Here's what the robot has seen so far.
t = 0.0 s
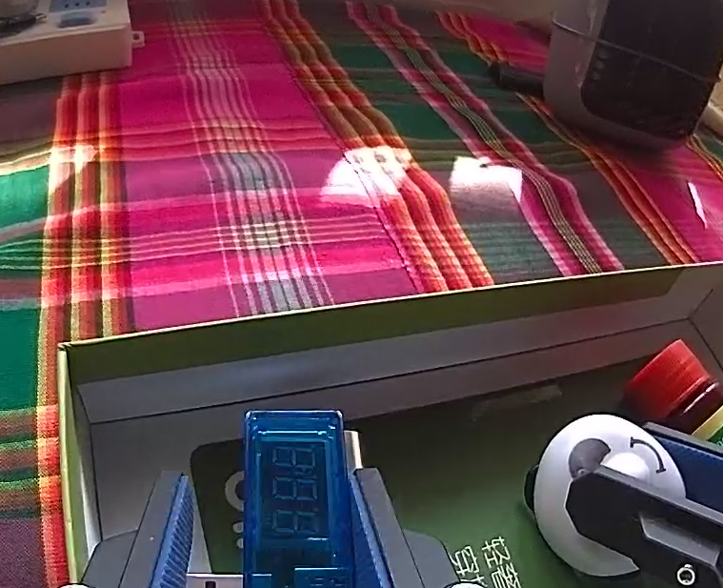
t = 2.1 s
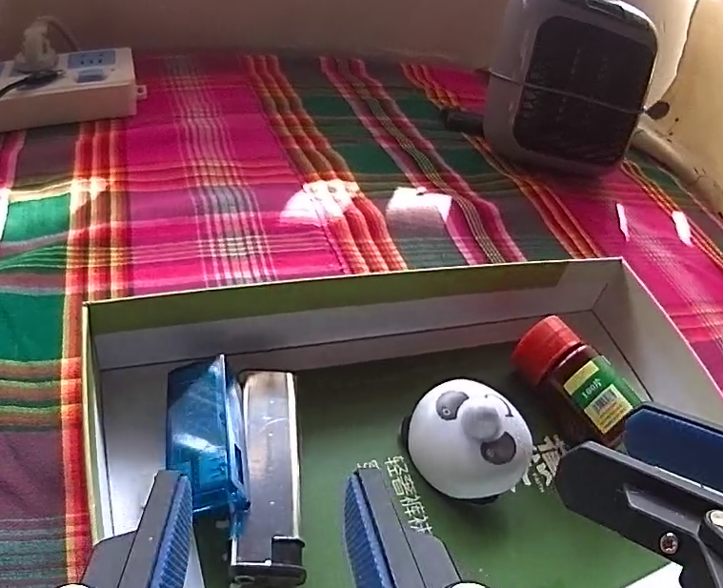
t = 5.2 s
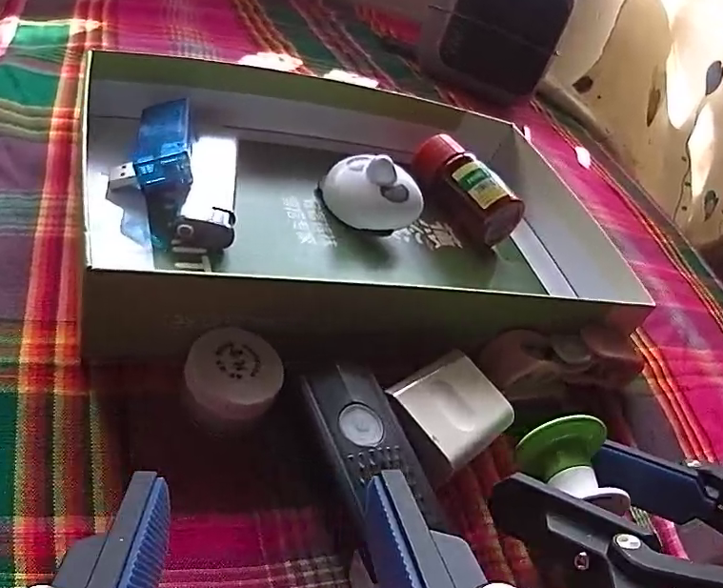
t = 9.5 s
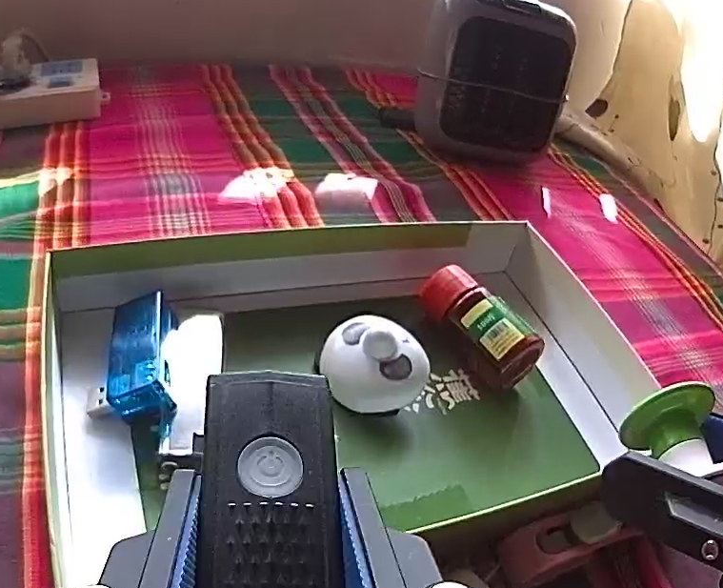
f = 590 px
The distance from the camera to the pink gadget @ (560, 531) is 188 mm.
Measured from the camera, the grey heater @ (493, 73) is 409 mm away.
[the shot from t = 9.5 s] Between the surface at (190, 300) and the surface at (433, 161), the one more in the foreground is the surface at (190, 300).
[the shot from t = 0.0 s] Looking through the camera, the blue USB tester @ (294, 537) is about 109 mm away.
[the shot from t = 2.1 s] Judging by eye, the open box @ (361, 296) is 224 mm from the camera.
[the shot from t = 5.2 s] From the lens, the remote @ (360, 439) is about 151 mm away.
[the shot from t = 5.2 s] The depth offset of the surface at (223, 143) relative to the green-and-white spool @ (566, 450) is 71 mm.
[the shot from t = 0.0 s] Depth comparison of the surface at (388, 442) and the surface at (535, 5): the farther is the surface at (535, 5).
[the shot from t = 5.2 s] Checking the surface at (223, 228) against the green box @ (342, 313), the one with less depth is the green box @ (342, 313).
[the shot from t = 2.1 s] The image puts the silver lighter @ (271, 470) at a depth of 179 mm.
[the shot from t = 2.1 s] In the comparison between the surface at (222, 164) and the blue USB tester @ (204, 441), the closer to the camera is the blue USB tester @ (204, 441).
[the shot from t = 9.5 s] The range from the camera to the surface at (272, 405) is 119 mm.
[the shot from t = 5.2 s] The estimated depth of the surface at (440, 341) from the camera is 205 mm.
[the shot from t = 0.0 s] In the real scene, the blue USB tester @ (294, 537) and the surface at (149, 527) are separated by 31 mm, point to point.
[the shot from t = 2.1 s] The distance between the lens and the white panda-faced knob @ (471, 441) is 194 mm.
